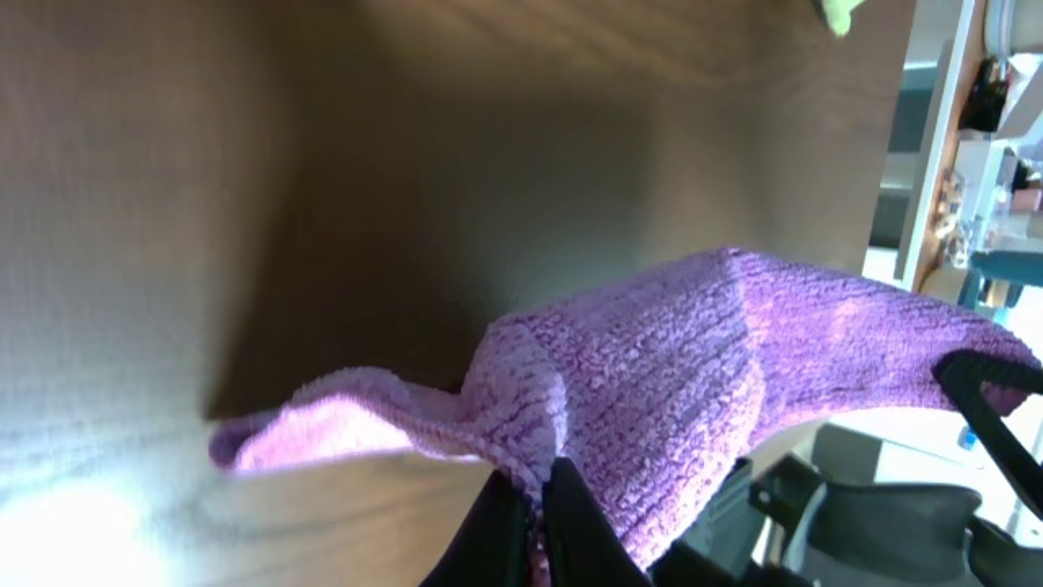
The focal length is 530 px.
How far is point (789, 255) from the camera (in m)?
0.608
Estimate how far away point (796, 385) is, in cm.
21.6
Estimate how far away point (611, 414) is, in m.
0.141
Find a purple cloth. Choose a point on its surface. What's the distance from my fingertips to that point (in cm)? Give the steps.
Where the fingertips would meet: at (521, 482), depth ≈ 9.5 cm
Purple cloth: at (639, 380), depth ≈ 14.9 cm
Ahead = object depth - fingertip depth = 14.9 - 9.5 = 5.4 cm
Right of the fingertips ≈ 3.3 cm
Down from the fingertips ≈ -0.9 cm
Distance = √(ahead² + right² + down²) = √(5.4² + 3.3² + (-0.9)²) = 6.4 cm
